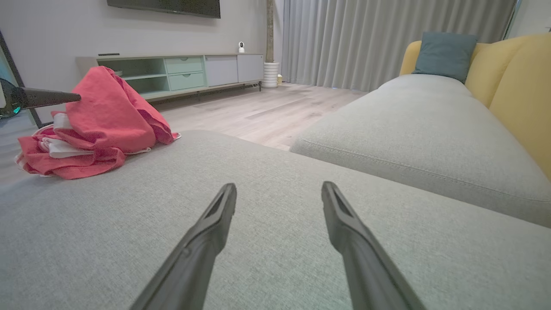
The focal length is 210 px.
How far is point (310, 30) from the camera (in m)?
3.393
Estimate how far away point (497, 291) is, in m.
0.146
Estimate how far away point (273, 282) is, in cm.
15.5
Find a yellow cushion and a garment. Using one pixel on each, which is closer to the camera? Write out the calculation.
Yellow cushion: pixel (500, 52), depth ≈ 109.9 cm
Garment: pixel (112, 125), depth ≈ 33.2 cm
Depths: 33.2 < 109.9
Closer: garment
